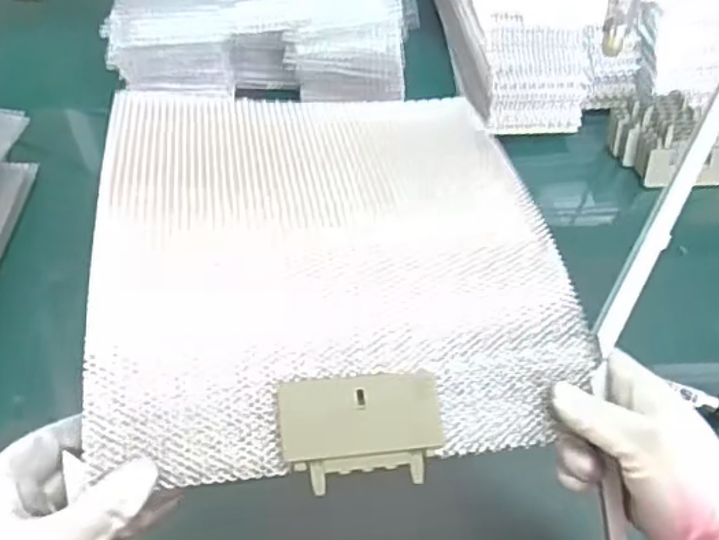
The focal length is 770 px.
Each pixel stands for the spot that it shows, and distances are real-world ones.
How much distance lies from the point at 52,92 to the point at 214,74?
0.28m

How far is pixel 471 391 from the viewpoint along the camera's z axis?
42.5 centimetres

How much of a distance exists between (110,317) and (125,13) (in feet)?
1.44

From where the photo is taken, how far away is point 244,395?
1.324ft

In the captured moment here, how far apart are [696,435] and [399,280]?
7.43 inches

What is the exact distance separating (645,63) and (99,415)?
0.64 m

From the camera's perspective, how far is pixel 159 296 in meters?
0.43

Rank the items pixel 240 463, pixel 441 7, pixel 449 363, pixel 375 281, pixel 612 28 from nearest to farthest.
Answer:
pixel 612 28, pixel 240 463, pixel 449 363, pixel 375 281, pixel 441 7

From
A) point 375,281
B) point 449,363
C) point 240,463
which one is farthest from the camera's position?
point 375,281

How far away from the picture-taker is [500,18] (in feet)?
2.38

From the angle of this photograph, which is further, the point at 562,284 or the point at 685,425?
the point at 562,284

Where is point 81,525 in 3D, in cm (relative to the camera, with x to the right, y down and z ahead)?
(-12.7, 11.6, 35.6)

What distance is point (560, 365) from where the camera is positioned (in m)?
0.44

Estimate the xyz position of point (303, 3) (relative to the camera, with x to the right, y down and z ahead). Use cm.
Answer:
(-5.5, -26.2, 75.9)

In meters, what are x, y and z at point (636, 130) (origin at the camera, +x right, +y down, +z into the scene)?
(0.276, -0.139, 0.755)

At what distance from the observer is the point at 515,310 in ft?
1.48

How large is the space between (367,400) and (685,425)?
0.544ft

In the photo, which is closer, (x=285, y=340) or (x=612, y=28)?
(x=612, y=28)

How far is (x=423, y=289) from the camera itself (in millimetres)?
463

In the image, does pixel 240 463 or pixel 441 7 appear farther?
pixel 441 7

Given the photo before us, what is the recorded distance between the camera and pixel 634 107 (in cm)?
75.4

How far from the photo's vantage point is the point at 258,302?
446 millimetres

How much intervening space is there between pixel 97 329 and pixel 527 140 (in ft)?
1.89
